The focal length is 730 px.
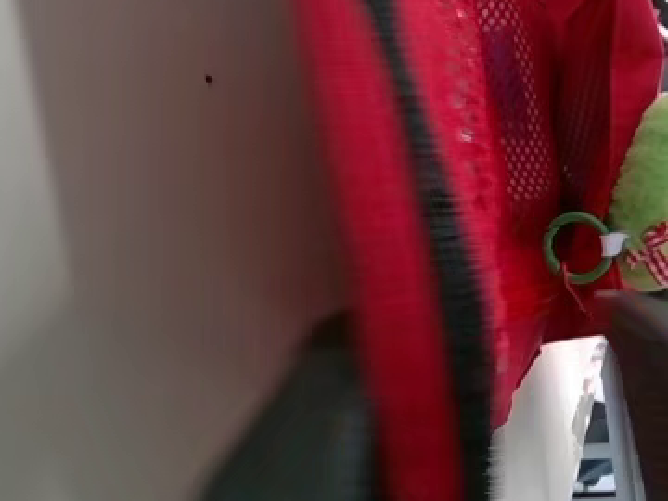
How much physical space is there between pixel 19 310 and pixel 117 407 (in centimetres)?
1.6

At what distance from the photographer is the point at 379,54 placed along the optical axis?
0.256 feet

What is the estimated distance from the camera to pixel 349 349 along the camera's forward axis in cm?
7.5

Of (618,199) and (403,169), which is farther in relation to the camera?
(618,199)

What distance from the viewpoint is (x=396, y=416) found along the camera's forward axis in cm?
7.2

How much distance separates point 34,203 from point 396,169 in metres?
0.04

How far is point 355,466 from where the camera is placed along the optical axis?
6.4 centimetres

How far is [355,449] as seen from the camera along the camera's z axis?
0.212ft

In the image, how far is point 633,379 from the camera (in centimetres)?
7.7

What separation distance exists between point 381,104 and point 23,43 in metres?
0.04

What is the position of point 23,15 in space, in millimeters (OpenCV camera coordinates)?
(-34, -26, 85)

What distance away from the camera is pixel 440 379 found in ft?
0.24

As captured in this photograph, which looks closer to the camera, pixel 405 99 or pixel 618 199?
pixel 405 99

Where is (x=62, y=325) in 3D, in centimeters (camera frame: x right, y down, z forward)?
(-3.0, 0.8, 8.6)

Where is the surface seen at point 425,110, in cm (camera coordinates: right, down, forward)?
(1.0, -1.5, 7.8)

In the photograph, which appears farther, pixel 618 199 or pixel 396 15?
pixel 618 199

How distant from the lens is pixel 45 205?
8.5 centimetres

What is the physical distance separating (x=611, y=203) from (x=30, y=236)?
163 millimetres

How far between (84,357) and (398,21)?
0.168 ft

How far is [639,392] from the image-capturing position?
76 millimetres
